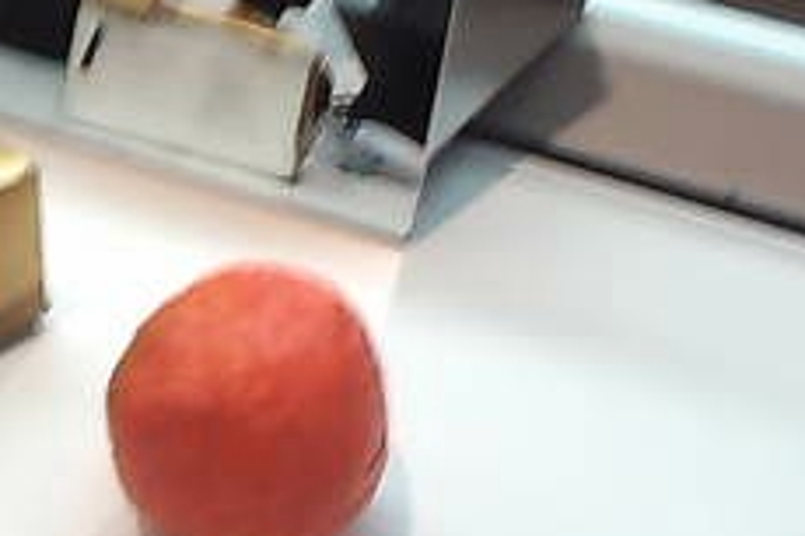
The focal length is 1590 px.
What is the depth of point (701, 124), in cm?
63.4
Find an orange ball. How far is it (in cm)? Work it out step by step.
Pixel: (243, 390)
Edge pixels: (117, 461), (379, 373)
Size in pixels = sqrt((379 - 117)**2 + (461 - 373)**2) = 276 px
Actual size ~ 6.6 cm
Distance from the camera = focal length * actual size / size in pixels = 1590 * 6.6 / 276 = 38.0 cm
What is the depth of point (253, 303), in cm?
38.8
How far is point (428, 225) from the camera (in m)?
0.554
